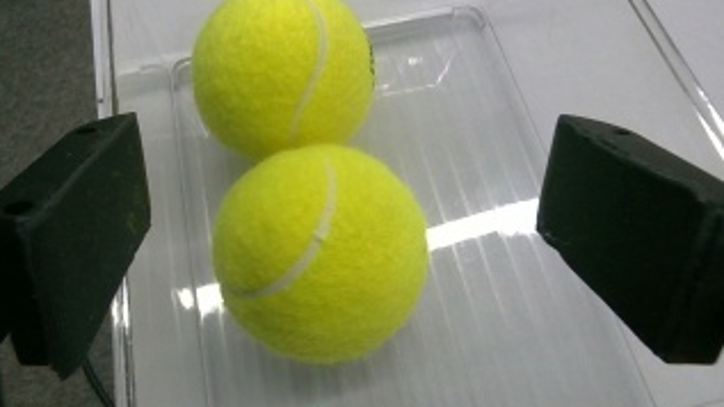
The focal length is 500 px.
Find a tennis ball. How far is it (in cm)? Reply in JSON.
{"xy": [320, 227], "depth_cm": 13.0}
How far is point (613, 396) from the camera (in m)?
0.17
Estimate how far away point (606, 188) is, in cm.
8.3
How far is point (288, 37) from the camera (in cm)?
15.3
